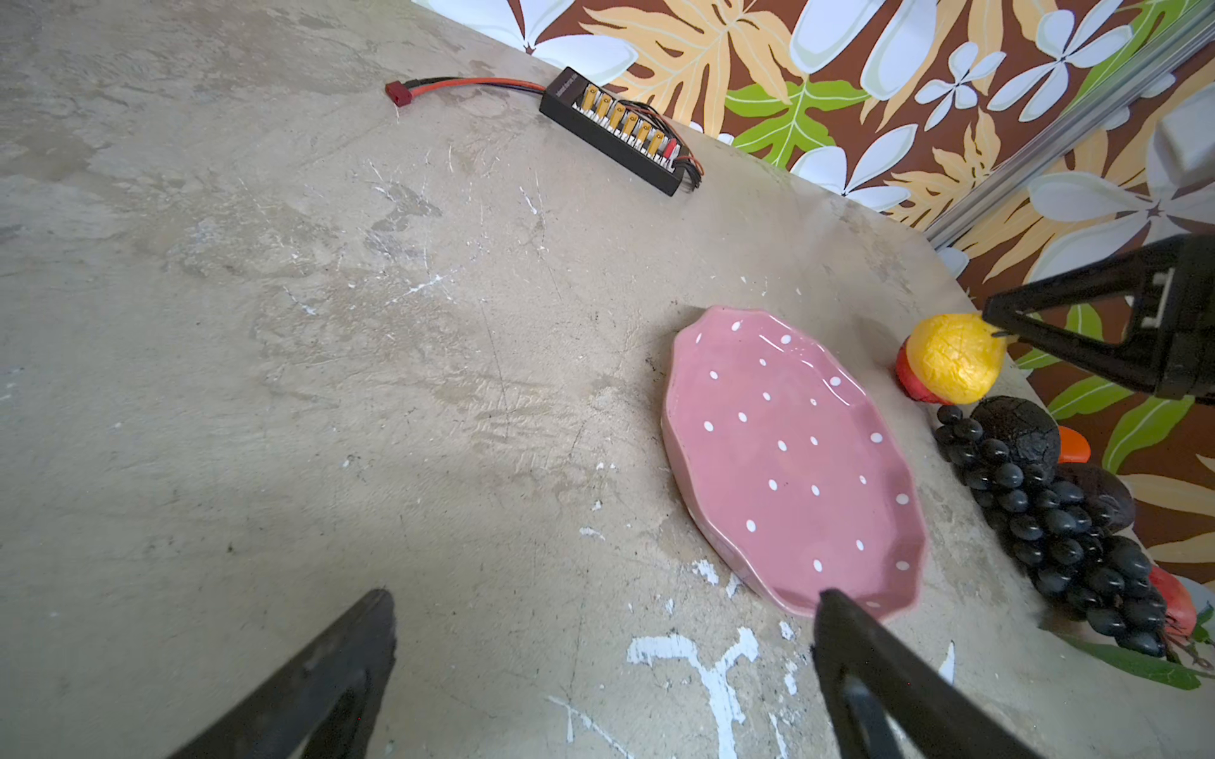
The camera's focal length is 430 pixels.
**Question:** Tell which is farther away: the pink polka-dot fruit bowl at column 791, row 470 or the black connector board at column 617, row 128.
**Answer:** black connector board

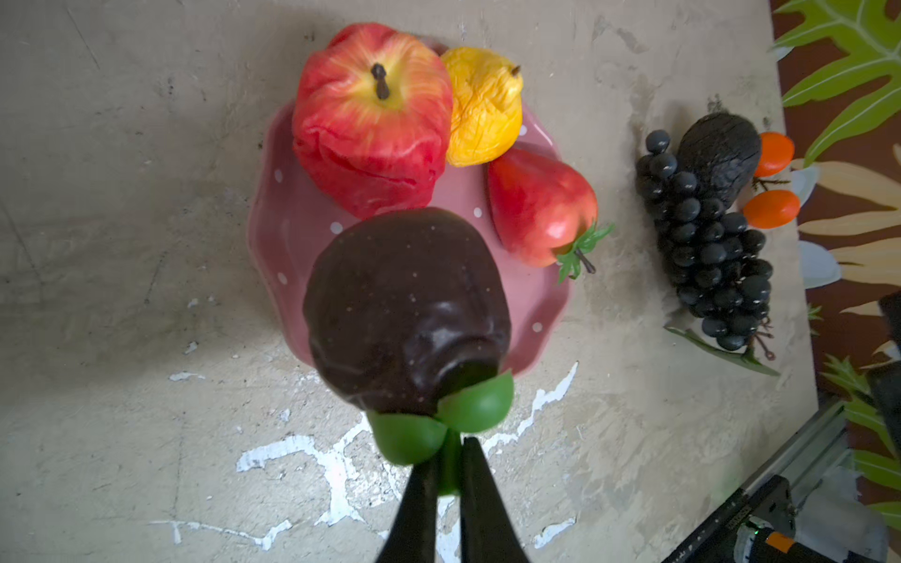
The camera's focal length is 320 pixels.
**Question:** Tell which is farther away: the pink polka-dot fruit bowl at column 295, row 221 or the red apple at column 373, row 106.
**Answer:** pink polka-dot fruit bowl

